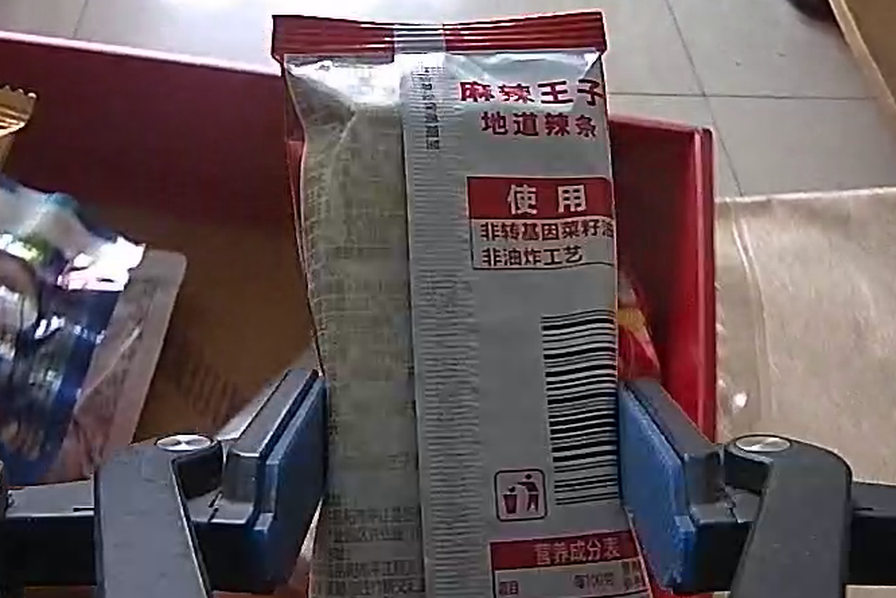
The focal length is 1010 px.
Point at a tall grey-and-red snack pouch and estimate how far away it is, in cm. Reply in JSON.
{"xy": [474, 543], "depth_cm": 12.9}
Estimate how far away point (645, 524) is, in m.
0.11
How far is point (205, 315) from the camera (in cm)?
32.7
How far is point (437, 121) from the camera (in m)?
0.15
